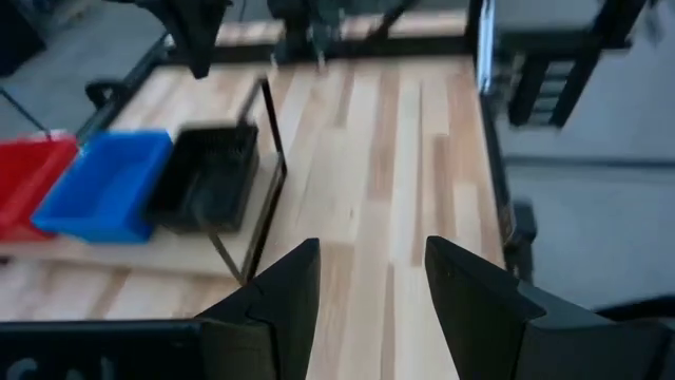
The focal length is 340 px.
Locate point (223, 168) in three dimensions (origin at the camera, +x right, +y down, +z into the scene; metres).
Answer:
(-0.179, -0.038, 0.517)

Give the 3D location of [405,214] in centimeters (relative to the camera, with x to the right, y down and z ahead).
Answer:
(9.0, 3.0, 47.8)

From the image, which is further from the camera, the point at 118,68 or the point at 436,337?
the point at 118,68

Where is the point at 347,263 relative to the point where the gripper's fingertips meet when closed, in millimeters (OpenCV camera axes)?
(-2, 72, 334)

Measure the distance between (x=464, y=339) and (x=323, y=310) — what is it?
1.145ft

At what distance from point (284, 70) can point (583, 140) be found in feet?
4.958

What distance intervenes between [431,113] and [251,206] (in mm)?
352

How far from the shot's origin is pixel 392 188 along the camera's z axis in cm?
50.8

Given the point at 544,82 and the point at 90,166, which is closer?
the point at 90,166

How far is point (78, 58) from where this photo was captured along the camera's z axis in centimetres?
274.9

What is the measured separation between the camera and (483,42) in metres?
0.616

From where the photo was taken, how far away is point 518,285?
71mm

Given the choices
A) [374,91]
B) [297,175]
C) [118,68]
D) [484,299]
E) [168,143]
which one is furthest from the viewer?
[118,68]

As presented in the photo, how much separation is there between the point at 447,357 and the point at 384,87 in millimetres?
486

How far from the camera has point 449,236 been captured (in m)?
0.449

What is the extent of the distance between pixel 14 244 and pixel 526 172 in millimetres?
1656

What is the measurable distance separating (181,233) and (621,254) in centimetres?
146.9

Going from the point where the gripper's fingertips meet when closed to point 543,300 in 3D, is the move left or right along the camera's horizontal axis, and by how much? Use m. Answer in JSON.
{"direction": "right", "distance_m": 0.029}

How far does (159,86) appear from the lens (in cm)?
76.4

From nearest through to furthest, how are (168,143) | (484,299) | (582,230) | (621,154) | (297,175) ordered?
1. (484,299)
2. (168,143)
3. (297,175)
4. (582,230)
5. (621,154)

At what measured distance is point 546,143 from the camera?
1.596 m

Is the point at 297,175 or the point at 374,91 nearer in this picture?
the point at 297,175

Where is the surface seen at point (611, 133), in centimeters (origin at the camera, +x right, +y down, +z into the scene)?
(127.1, -28.1, 158.9)

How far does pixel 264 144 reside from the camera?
0.603m

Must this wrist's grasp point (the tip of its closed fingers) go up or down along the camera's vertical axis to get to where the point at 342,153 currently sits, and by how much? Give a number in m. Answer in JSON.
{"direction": "up", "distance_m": 0.085}

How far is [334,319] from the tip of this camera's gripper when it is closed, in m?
0.318

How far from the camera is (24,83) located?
8.499 feet
